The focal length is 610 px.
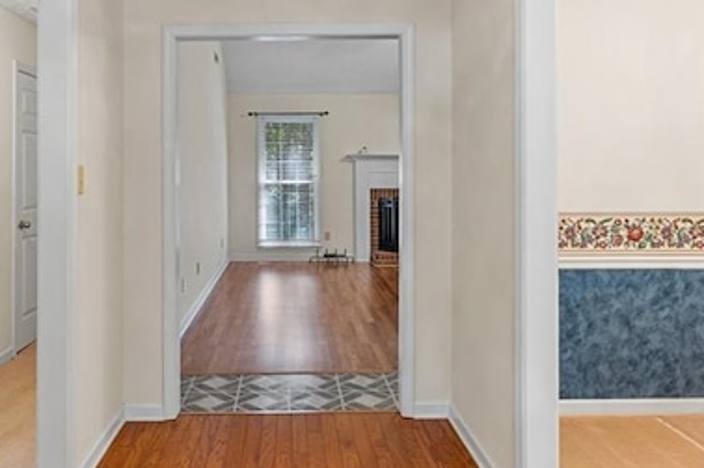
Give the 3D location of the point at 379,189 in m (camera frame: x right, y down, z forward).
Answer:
(0.38, -0.69, 9.31)

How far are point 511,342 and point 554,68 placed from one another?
1.06 m

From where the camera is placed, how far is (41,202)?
2.32m

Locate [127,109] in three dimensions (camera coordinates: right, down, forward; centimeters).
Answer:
(-120, -66, 312)

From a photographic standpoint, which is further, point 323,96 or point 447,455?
point 323,96

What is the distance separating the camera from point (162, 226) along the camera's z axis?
320cm

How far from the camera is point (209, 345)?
4679mm

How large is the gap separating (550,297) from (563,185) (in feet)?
3.92

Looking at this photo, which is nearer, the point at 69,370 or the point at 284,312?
the point at 69,370

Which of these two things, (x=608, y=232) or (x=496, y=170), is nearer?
(x=496, y=170)

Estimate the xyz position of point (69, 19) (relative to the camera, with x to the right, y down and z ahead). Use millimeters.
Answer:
(-1141, -865, 2307)

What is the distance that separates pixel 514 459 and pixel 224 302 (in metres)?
4.24

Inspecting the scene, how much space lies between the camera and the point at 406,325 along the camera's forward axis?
336 cm

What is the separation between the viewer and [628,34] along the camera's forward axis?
3.34m

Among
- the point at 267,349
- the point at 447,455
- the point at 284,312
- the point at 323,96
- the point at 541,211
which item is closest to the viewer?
the point at 541,211

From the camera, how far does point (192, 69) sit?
18.2ft

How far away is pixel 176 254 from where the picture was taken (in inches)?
129

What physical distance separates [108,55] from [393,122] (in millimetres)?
6885

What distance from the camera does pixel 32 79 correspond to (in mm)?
4259

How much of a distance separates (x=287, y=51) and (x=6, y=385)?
555cm

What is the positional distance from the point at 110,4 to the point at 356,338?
3142mm

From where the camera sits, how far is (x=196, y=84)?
19.2ft

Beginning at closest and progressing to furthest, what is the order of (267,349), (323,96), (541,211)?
(541,211)
(267,349)
(323,96)
